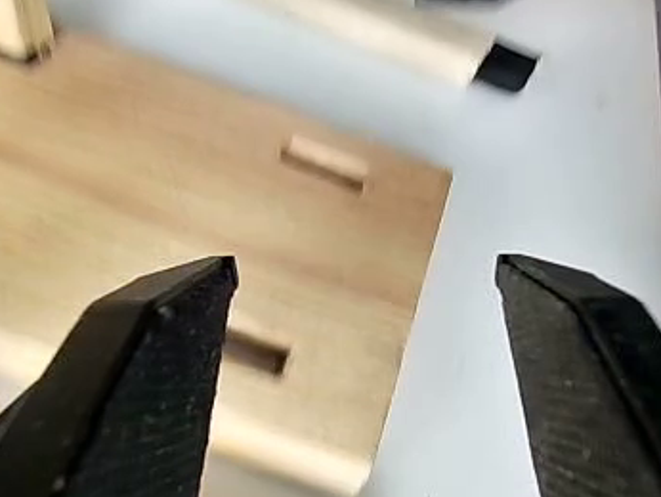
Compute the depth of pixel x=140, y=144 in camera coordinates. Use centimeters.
22.2
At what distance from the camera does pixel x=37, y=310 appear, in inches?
6.8
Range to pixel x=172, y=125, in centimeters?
23.1
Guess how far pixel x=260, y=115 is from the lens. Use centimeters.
24.4
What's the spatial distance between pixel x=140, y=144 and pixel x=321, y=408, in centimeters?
12.2
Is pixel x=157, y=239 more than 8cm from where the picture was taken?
yes
